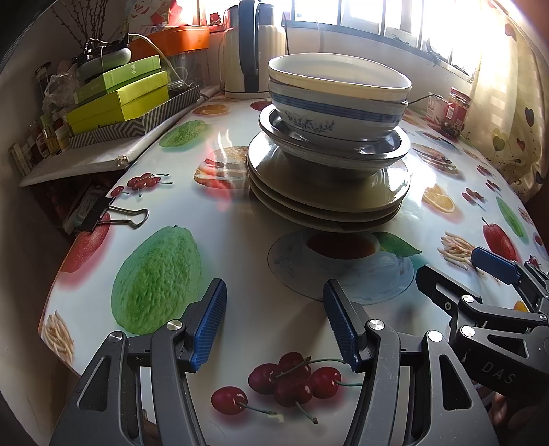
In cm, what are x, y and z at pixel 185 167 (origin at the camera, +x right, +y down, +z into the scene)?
(-9.8, -7.1, 21.6)

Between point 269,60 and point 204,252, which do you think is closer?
point 204,252

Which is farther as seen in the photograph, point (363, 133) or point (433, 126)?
point (433, 126)

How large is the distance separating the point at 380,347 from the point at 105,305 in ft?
0.557

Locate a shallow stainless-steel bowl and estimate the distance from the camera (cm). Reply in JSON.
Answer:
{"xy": [377, 151], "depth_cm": 12.9}

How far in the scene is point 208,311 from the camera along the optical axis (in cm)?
8.7

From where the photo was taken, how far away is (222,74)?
1.697 feet

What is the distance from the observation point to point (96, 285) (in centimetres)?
12.0

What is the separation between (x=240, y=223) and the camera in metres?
0.162

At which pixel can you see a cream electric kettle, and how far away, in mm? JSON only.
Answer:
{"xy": [247, 55], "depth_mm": 274}

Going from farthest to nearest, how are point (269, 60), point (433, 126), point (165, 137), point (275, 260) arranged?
point (433, 126)
point (269, 60)
point (165, 137)
point (275, 260)

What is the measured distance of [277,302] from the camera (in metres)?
0.121

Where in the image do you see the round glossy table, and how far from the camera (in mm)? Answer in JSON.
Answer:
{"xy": [240, 309], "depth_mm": 118}

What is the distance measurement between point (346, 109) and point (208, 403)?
0.590ft

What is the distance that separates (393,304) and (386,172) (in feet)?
0.368

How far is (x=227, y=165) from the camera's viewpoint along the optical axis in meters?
0.214

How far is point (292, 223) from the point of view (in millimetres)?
161

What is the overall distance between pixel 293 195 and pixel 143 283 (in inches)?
4.78

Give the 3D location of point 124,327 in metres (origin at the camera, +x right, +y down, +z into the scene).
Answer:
(-0.099, 0.065, 0.103)

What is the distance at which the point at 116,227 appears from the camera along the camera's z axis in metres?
0.159
